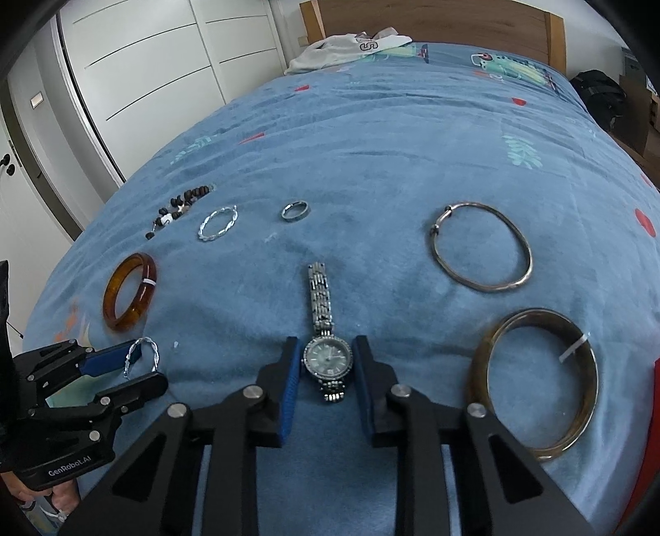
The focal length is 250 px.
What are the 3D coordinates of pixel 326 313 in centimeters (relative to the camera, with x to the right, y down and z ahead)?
(0.0, 1.8, 12.3)

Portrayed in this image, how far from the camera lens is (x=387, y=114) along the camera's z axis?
0.918 ft

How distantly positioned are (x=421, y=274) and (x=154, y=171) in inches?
20.39

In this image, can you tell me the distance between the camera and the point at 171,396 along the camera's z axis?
11.3cm

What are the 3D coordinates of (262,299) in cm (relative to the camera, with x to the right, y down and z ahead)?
(-3.5, 1.2, 13.7)

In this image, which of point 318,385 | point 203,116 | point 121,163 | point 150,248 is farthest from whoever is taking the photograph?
point 203,116

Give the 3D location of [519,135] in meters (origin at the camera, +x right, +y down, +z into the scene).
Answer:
(0.250, -0.183, 0.216)

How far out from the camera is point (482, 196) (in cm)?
15.4

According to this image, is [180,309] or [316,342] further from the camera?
[180,309]

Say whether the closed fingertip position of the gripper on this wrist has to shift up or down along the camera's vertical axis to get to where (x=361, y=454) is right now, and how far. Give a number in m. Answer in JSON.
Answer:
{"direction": "down", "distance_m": 0.033}

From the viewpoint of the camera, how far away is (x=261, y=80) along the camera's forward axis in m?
1.21

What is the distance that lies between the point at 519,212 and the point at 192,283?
23.9 cm

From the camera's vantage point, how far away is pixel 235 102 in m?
0.64

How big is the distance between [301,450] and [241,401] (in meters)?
0.04

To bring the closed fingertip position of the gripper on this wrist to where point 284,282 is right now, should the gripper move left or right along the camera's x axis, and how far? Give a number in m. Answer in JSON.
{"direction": "left", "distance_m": 0.024}

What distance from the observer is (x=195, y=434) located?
6.1 centimetres

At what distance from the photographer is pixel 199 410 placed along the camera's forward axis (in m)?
0.07

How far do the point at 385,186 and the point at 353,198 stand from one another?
0.091ft

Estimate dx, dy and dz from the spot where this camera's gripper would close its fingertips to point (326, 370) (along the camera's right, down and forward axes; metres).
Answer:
(-0.001, 0.004, -0.025)

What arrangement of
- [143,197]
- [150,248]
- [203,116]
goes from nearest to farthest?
[150,248]
[143,197]
[203,116]

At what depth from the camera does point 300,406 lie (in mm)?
100

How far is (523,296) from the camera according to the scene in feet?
0.34

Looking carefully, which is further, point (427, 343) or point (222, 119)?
point (222, 119)

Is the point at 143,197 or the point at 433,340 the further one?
the point at 143,197

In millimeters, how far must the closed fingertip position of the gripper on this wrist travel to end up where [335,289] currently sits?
30

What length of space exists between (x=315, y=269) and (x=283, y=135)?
240 mm

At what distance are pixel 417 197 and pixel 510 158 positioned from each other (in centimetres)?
13.7
